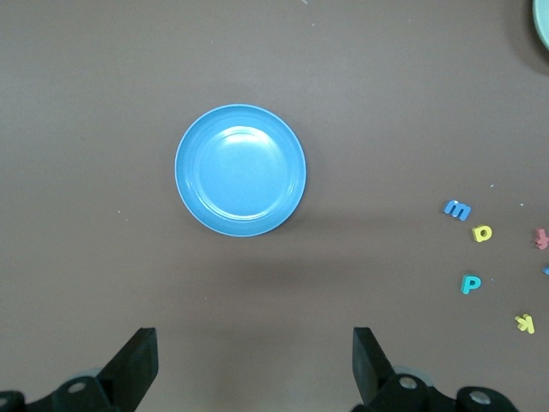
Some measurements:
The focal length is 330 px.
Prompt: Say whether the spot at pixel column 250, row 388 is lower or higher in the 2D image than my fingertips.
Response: lower

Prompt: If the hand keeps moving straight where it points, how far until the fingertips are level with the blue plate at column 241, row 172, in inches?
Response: 14.1 in

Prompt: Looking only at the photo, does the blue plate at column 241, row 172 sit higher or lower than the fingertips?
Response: higher

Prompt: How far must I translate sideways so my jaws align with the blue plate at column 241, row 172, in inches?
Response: left: 1.8 in

